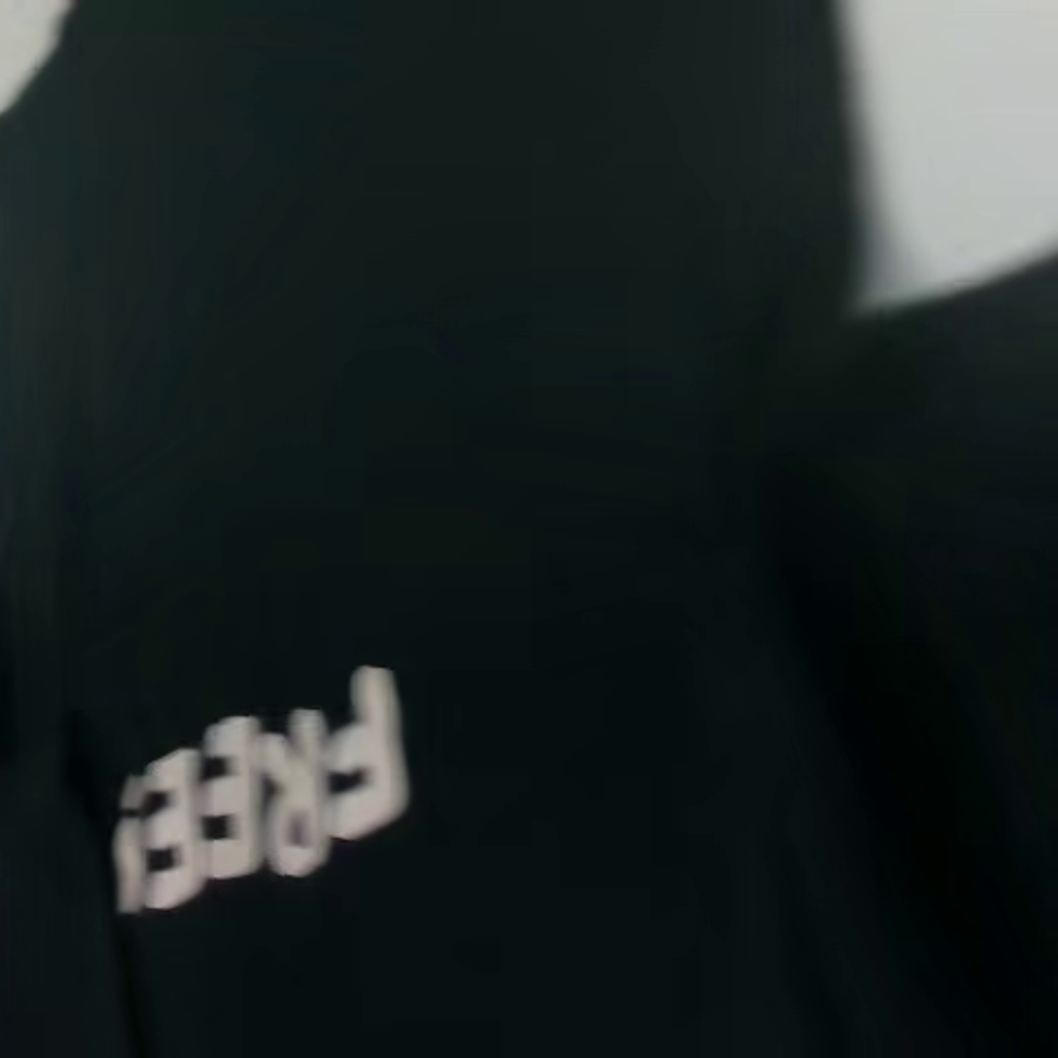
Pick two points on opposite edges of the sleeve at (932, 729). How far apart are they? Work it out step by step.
Physical size ~ 13.4 cm
Opposite edges: (932, 303), (932, 979)
Size in the image = 979 - 303 = 676 px
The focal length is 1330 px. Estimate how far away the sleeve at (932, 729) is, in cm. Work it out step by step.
Distance from the camera = focal length * physical size / size in the image = 1330 * 13.4 / 676 = 26.4 cm
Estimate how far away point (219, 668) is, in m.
0.487
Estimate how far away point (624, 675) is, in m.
0.329
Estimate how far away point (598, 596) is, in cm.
34.1
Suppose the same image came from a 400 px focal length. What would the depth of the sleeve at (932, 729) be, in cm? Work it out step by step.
Distance from the camera = focal length * physical size / size in the image = 400 * 13.4 / 676 = 7.9 cm
